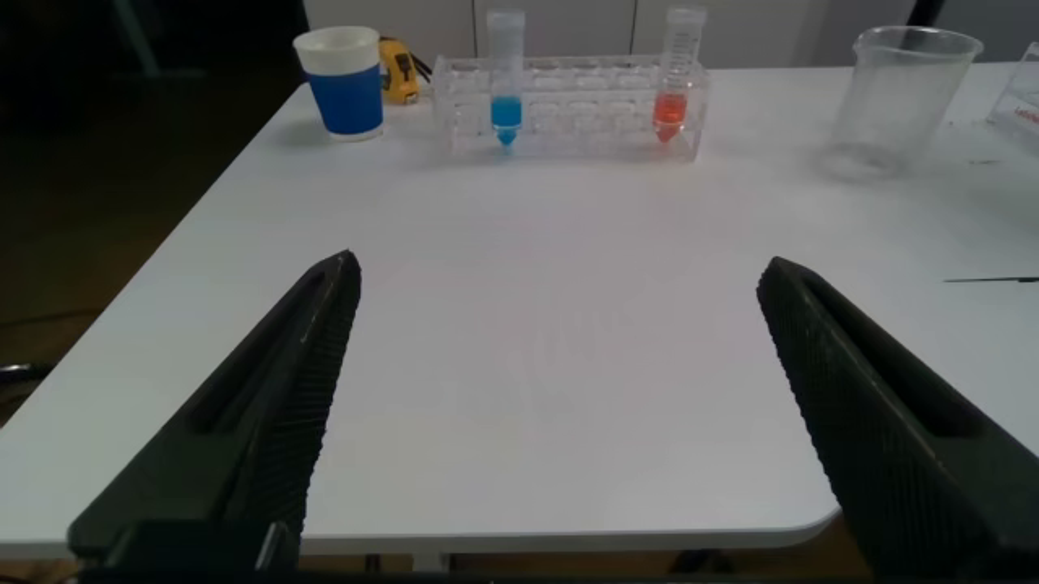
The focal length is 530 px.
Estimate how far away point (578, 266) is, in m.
0.364
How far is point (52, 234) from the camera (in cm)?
178.8
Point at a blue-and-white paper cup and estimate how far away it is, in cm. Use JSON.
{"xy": [336, 49], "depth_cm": 45.7}
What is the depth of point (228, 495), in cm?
6.6
